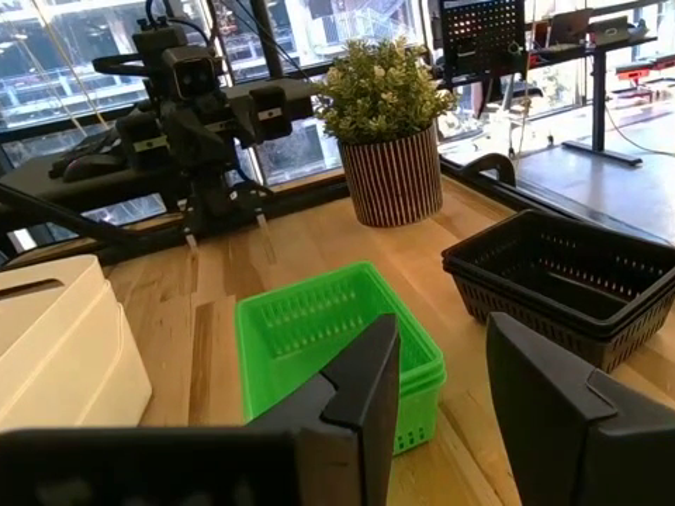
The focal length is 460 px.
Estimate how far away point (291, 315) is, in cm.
37.4
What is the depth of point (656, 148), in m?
3.18
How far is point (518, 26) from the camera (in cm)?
236.6
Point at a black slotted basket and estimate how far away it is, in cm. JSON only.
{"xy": [587, 281], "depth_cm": 41.5}
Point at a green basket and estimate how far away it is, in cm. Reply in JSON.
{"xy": [300, 321], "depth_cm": 37.8}
